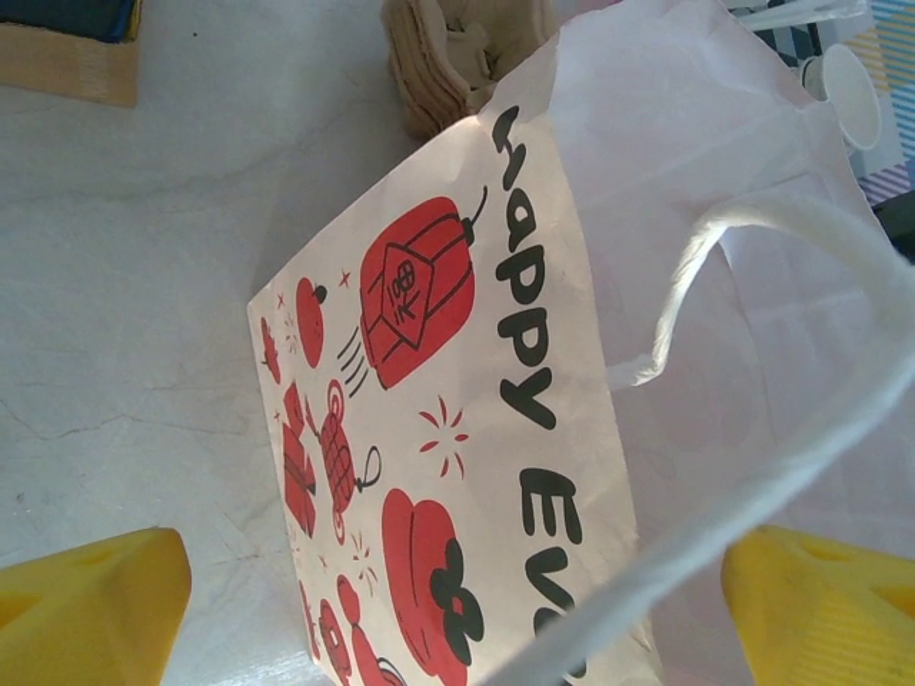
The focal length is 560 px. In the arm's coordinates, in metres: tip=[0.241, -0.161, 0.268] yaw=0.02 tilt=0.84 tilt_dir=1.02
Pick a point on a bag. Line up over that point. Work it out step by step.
Bag: pixel (483, 515)
Going straight down, the gripper lands at: (208, 499)
Gap right in the image ≈ 0.027 m
Gap up in the image ≈ 0.003 m
Image right, in the arm's axes = (cos(yaw), sin(yaw)) = (cos(0.02), sin(0.02)) = (1.000, 0.020)
Image up, in the arm's axes = (-sin(yaw), cos(yaw)) = (-0.020, 1.000)
Move = gap right × image right + gap up × image up = 0.027 × (1.000, 0.020) + 0.003 × (-0.020, 1.000) = (0.027, 0.004) m
New position = tip + move = (0.241, -0.161) + (0.027, 0.004) = (0.268, -0.157) m
Length of the move = √(0.027² + 0.004²) = 0.027 m
Lined up to begin with (within 0.02 m)? 0.027 ≥ 0.02, so no
